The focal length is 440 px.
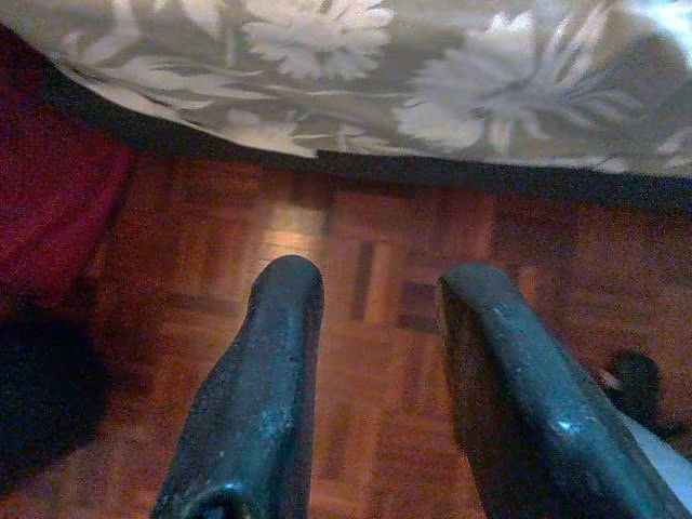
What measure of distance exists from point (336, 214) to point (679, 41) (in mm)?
489

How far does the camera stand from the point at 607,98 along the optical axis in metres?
0.32

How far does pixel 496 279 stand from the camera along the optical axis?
85 millimetres

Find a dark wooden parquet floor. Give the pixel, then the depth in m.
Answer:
(368,260), 0.689 m

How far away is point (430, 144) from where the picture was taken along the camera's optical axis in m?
0.43

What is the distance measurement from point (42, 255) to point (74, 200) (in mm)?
93

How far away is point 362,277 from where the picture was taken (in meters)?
0.69

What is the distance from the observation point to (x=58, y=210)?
622 millimetres

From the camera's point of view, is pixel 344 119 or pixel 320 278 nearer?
pixel 320 278

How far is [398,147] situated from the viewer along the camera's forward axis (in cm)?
45.7

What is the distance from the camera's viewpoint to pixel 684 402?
24.91 inches

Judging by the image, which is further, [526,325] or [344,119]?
[344,119]

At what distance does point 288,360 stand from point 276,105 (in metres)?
0.39

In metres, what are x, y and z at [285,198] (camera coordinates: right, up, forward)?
(-0.100, 0.097, 0.705)

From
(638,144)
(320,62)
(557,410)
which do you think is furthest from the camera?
(638,144)

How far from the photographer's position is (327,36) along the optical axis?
30.8cm

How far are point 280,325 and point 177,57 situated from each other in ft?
1.20

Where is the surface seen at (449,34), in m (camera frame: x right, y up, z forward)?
(0.069, 0.153, 0.293)
